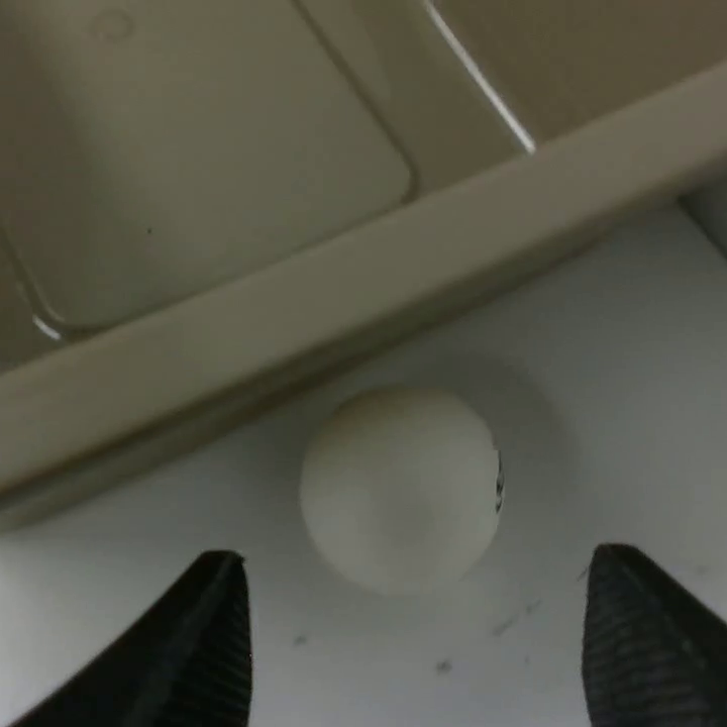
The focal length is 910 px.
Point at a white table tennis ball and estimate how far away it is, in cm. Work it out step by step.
Position in the image: (400, 478)
Edges: (401, 388), (401, 593)
Span in pixels = 593 - 388 = 205 px
Actual span ≈ 3.9 cm
Distance from the camera = focal length × actual span / span in pixels = 910 × 3.9 / 205 = 17.3 cm
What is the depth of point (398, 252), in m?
0.125
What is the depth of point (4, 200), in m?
0.227
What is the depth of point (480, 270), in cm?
12.6
